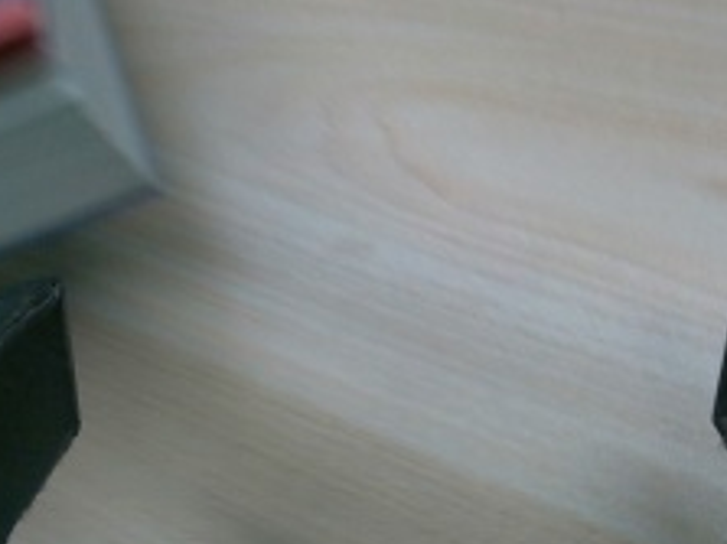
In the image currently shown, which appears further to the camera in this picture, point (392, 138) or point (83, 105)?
point (392, 138)

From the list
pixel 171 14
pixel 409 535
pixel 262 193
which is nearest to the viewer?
pixel 409 535

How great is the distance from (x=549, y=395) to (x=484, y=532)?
0.083 ft

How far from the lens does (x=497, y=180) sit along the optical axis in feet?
0.481

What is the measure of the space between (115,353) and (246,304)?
0.091 ft

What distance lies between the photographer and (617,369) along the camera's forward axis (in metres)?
0.123

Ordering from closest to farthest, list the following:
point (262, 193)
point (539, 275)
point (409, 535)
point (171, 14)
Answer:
1. point (409, 535)
2. point (539, 275)
3. point (262, 193)
4. point (171, 14)

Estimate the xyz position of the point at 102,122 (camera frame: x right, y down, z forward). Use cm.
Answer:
(-3.4, -2.0, 9.1)

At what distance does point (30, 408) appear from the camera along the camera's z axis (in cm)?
7.7

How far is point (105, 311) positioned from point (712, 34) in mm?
144

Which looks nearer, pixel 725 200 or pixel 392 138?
pixel 725 200

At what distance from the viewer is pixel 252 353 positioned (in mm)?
135

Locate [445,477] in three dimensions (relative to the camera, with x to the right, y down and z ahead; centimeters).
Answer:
(1.3, 3.4, 11.8)

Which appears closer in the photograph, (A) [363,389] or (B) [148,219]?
(A) [363,389]

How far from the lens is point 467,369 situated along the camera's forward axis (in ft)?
0.416

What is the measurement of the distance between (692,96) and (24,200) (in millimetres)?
131

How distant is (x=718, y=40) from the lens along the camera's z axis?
15.7cm

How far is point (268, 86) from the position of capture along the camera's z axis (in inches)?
6.73

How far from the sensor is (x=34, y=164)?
0.293 feet

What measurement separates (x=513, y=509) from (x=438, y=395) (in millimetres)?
22

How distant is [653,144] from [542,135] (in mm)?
22

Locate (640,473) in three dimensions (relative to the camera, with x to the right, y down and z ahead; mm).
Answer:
(43, 32, 114)

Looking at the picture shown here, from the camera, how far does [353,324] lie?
0.135 meters
